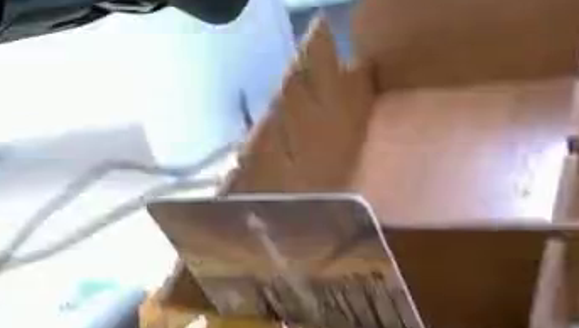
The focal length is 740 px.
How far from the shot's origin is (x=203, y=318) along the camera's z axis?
16.1 cm

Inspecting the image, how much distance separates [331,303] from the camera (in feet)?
0.457

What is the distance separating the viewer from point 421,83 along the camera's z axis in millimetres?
265

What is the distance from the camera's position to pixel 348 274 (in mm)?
131

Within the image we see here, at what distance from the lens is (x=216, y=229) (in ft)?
0.456

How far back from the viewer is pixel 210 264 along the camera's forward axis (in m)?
0.149

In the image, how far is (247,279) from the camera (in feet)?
0.481

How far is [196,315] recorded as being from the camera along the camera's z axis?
163 millimetres
